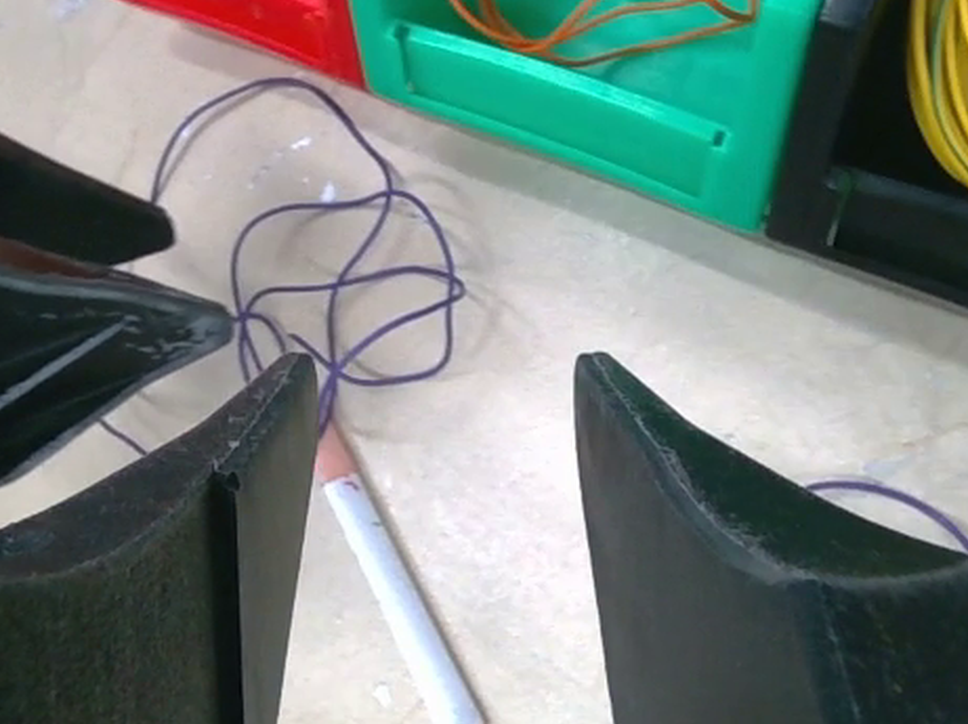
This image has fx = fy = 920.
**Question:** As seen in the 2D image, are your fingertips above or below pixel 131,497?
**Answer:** above

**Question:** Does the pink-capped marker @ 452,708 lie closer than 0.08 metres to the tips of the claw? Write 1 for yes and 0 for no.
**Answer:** 0

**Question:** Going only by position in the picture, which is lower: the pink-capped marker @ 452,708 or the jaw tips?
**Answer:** the pink-capped marker @ 452,708

